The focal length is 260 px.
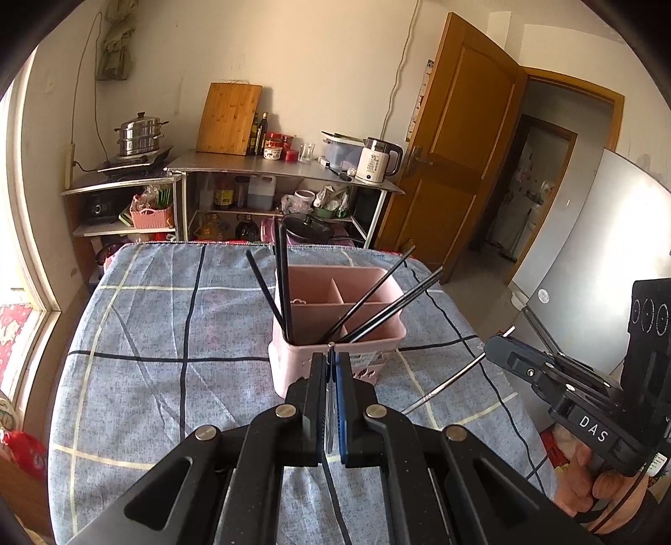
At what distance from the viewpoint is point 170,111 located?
99.2 cm

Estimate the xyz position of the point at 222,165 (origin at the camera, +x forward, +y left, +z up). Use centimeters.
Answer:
(101.5, 51.4, 59.4)

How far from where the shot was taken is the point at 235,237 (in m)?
1.580

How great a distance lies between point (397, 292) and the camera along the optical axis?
31.5 cm

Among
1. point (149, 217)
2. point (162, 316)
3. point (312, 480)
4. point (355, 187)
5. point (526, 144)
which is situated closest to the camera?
point (312, 480)

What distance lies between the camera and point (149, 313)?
1.131ft

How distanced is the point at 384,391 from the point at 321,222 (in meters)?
1.150

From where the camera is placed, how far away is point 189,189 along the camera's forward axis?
106.3 cm

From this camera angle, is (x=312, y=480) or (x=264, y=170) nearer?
(x=312, y=480)

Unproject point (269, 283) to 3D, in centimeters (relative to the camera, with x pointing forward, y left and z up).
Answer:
(47.4, 11.9, 1.9)

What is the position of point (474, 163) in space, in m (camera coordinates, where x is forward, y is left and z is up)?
(1.352, -0.938, 0.855)

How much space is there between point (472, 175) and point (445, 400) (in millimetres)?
1622

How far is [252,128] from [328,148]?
464 millimetres

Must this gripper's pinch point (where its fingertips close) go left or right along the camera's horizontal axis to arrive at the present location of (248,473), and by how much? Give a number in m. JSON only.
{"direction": "left", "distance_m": 0.021}

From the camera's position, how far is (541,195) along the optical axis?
269.5cm

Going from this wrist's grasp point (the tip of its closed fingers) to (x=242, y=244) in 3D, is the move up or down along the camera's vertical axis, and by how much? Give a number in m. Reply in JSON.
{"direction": "up", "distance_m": 0.143}

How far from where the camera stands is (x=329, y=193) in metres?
1.505

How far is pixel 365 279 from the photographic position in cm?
33.9

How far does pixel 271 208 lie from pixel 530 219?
3.734 m

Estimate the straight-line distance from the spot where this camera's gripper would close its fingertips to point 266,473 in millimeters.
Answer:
80

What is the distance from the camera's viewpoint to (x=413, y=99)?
1311 millimetres

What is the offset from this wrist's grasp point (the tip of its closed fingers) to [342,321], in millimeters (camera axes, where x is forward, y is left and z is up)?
(162, -12, 3)

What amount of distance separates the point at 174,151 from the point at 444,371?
169.3 cm

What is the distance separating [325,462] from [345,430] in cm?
23.8

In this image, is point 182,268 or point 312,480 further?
point 182,268

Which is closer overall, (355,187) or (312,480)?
(312,480)

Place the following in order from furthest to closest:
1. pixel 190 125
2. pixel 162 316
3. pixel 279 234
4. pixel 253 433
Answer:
pixel 190 125 > pixel 162 316 > pixel 279 234 > pixel 253 433
